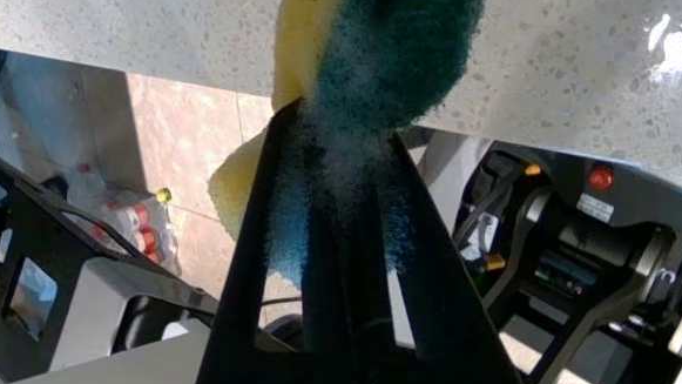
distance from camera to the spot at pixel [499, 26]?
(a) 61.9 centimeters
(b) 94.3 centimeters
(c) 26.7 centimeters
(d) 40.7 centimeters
c
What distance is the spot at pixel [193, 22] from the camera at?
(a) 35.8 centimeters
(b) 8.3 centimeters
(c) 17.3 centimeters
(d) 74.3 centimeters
a
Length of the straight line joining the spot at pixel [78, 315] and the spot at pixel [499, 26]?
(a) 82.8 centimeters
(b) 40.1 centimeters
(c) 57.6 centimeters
b
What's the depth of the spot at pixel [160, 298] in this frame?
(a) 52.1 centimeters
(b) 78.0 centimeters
a
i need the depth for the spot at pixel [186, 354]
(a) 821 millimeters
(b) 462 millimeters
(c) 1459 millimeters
b
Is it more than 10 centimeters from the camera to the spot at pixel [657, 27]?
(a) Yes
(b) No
a
